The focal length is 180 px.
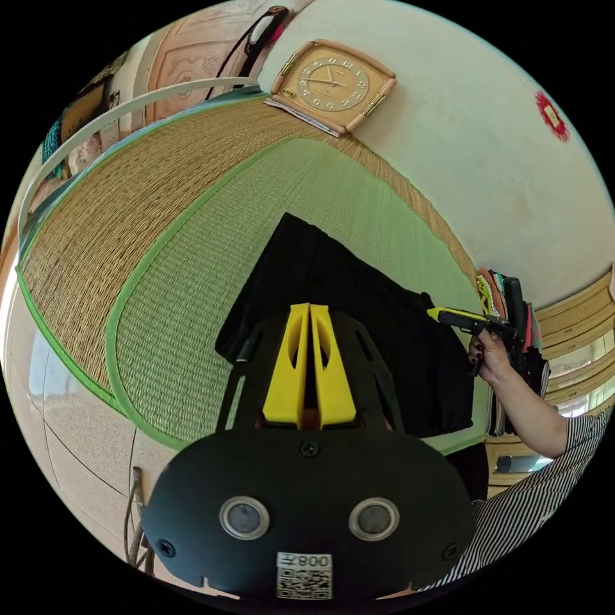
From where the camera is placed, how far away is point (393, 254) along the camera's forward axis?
385 mm

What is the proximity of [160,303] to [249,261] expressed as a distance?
0.408 ft

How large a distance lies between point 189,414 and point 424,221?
87.3cm

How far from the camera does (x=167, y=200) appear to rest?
7.49 inches

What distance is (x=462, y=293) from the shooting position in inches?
22.85

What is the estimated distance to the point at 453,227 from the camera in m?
0.79

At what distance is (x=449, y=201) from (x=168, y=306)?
3.912 ft

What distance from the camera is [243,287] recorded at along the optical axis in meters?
0.21

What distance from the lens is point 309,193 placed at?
32.0 cm

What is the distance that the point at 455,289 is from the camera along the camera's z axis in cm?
55.0

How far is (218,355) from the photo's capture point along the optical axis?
179 millimetres

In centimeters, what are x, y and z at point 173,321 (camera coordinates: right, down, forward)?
(-15.0, 0.9, 16.5)

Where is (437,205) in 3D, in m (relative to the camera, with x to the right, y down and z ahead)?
(0.698, -0.589, 0.725)

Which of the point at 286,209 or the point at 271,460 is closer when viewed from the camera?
the point at 271,460

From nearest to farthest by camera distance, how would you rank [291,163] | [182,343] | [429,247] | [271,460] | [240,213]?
[271,460] < [182,343] < [240,213] < [291,163] < [429,247]

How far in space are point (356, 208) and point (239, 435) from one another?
45.6cm

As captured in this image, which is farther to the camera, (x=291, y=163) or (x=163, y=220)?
(x=291, y=163)

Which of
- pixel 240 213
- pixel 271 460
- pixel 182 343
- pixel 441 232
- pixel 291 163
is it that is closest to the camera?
pixel 271 460

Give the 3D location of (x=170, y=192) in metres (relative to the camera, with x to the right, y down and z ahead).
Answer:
(-0.221, -0.193, 0.195)

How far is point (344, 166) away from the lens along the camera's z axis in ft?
1.41

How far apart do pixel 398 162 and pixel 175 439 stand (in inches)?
45.10

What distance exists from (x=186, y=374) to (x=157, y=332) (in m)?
0.06

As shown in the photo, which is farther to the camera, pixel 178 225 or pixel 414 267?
pixel 414 267
